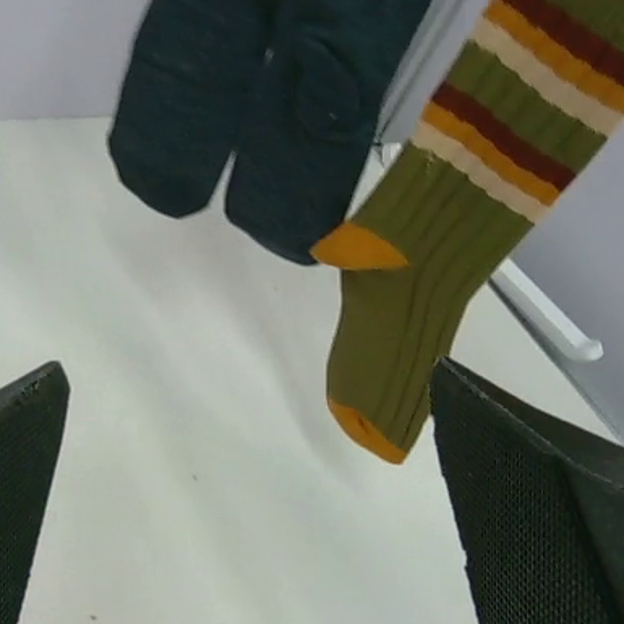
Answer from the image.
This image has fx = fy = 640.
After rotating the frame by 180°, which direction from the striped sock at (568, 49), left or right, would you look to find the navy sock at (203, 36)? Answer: Right
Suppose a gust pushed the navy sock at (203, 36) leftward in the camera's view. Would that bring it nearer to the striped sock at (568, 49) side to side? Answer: No
